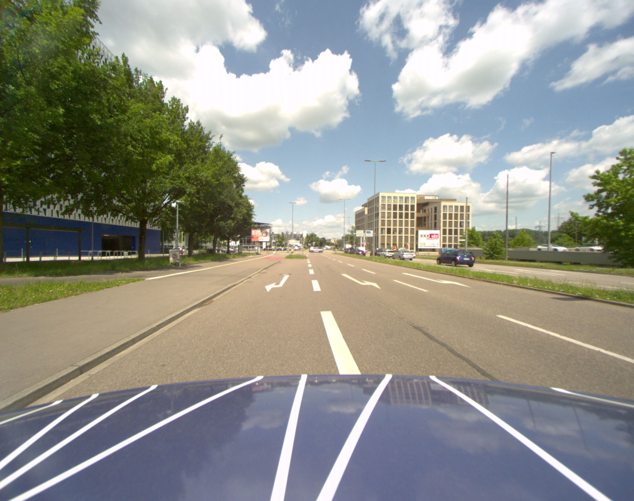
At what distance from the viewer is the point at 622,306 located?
660cm

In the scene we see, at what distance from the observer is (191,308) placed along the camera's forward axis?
659 centimetres

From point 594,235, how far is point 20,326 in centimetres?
3591

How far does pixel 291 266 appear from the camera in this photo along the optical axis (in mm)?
21803

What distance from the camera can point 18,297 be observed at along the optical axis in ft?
20.4

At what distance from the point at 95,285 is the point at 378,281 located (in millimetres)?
10966

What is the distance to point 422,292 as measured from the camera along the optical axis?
30.5 feet

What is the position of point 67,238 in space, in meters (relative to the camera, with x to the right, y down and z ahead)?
(-28.66, -1.38, 27.21)

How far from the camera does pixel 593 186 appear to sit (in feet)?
74.9

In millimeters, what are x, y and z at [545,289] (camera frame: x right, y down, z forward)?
(7794, 1332, 9000)

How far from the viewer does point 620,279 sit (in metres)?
16.0

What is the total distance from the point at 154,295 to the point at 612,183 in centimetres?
3435

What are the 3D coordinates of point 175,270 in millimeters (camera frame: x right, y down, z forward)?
(-9035, 1268, 15388)

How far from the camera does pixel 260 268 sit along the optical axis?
741 inches

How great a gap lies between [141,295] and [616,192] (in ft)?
113

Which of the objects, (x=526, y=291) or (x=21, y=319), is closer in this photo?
(x=21, y=319)

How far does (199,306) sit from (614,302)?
10924 mm

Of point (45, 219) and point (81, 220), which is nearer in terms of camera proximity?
point (45, 219)

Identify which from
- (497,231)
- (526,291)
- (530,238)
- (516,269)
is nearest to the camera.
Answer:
(526,291)

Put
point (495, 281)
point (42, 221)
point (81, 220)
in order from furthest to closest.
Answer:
point (81, 220) > point (42, 221) > point (495, 281)

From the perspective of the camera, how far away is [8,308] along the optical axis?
5.29 meters

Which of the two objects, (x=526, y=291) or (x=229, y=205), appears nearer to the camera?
(x=526, y=291)

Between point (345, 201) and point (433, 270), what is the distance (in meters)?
41.6
